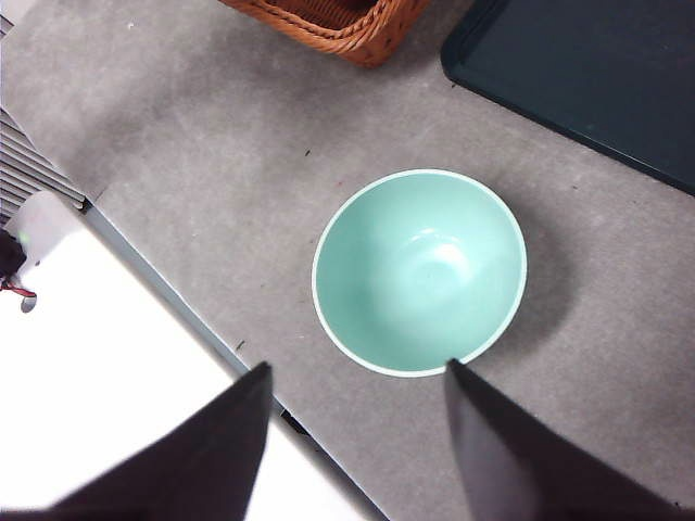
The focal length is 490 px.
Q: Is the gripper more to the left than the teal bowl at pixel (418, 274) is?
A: yes
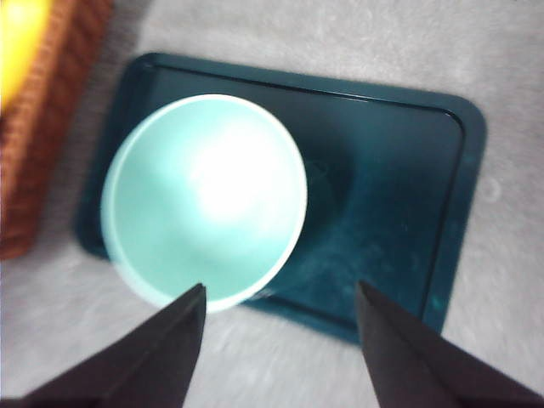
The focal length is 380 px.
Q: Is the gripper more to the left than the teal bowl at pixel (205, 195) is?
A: no
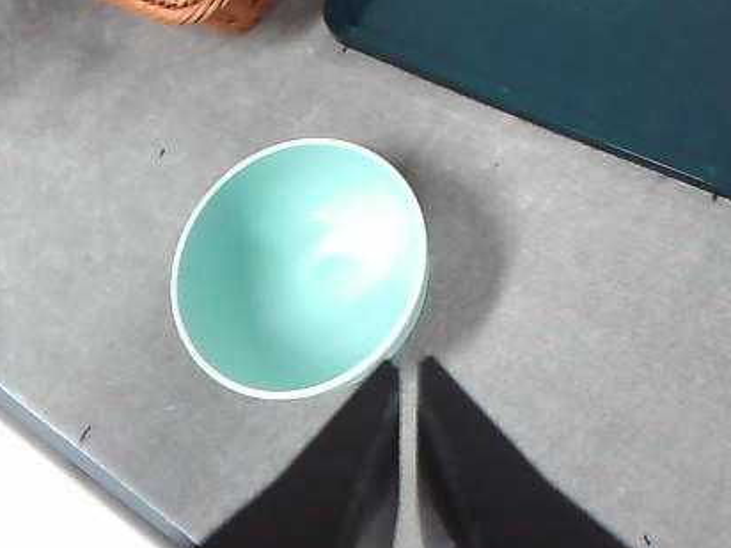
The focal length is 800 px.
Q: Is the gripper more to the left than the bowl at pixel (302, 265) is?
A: no
